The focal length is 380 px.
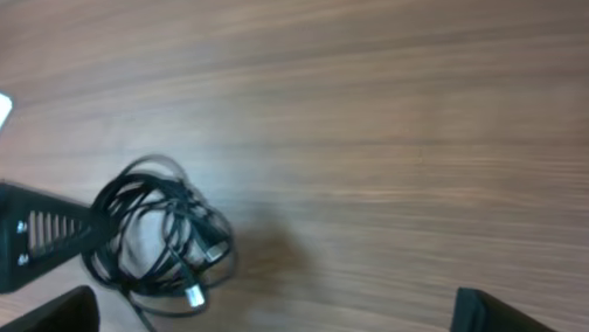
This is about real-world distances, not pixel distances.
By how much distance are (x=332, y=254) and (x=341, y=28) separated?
0.230 metres

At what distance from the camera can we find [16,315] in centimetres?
38.4

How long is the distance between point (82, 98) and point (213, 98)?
214 millimetres

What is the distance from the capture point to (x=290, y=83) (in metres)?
0.384

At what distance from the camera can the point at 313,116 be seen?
35.8 cm

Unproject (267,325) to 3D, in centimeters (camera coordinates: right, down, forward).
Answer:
(-2.2, 12.4, 29.3)

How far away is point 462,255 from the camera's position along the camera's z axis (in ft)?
0.878

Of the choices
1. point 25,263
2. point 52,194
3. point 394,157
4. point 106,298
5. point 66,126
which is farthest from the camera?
point 66,126

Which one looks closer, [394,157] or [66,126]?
[394,157]

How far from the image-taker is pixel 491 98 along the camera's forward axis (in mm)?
307

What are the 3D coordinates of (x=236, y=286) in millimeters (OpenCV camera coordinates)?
(-48, 101, 314)

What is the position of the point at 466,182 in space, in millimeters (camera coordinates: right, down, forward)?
(128, 13, 287)

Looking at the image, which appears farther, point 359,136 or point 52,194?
point 52,194

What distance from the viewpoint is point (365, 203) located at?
0.307 m

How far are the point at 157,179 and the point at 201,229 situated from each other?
0.055 m

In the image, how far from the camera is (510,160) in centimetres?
28.3

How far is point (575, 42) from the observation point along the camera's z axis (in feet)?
0.992

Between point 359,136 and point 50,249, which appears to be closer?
point 50,249

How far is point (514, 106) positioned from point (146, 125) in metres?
0.367

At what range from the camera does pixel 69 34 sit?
0.578 metres

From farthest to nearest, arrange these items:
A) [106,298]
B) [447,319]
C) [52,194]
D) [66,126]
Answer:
[66,126] → [52,194] → [106,298] → [447,319]

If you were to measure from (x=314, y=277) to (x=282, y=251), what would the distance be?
3.5 cm

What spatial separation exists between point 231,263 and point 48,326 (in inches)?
10.14
